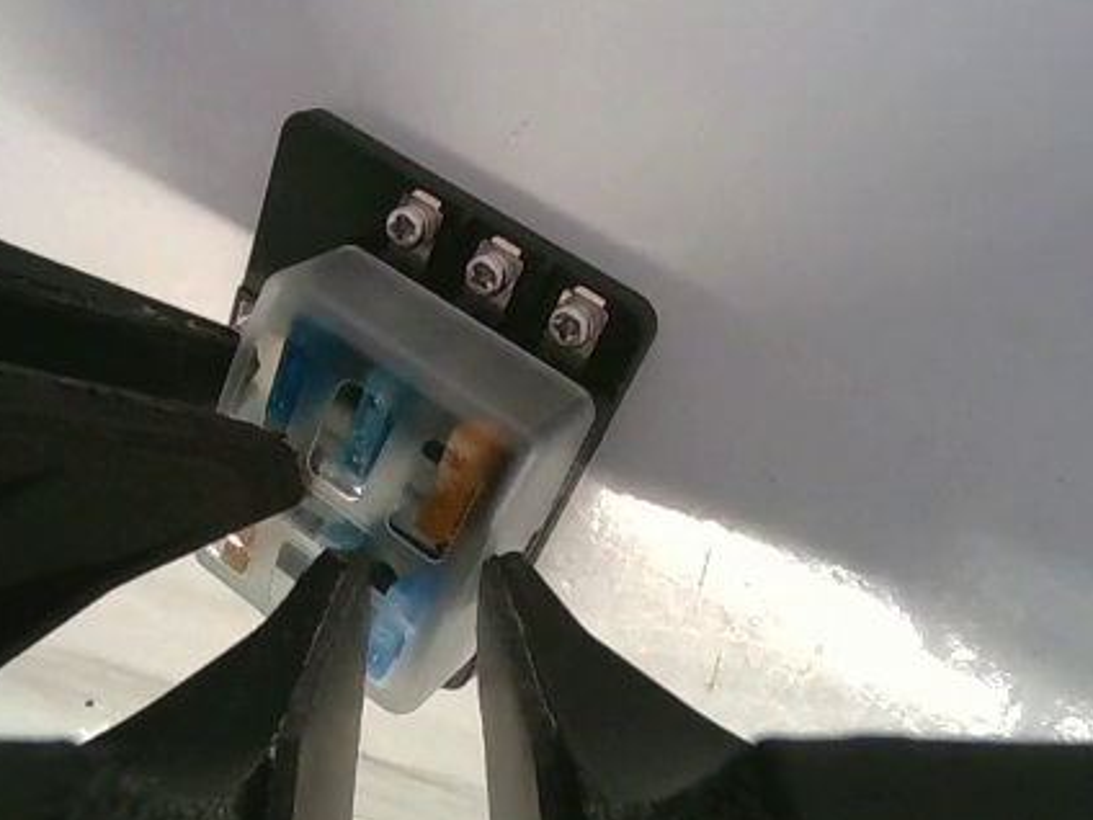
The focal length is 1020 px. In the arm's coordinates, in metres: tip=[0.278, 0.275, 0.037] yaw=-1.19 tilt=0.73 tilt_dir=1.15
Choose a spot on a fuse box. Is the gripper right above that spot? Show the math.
Fuse box: pixel (439, 439)
Where the gripper would land: (404, 570)
Offset right in the picture ≈ 0.004 m
Offset up in the picture ≈ 0.021 m
Picture right, in the arm's axes = (cos(yaw), sin(yaw)) = (cos(-1.19), sin(-1.19)) = (0.372, -0.928)
Picture up, in the arm's axes = (-sin(yaw), cos(yaw)) = (0.928, 0.372)
Move = offset right × picture right + offset up × picture up = 0.004 × (0.372, -0.928) + 0.021 × (0.928, 0.372) = (0.021, 0.004) m
Goal = tip + move = (0.278, 0.275) + (0.021, 0.004) = (0.299, 0.279) m
Distance to move = √(0.021² + 0.004²) = 0.021 m
Lined up (within 0.02 m)? 0.021 ≥ 0.02, so no
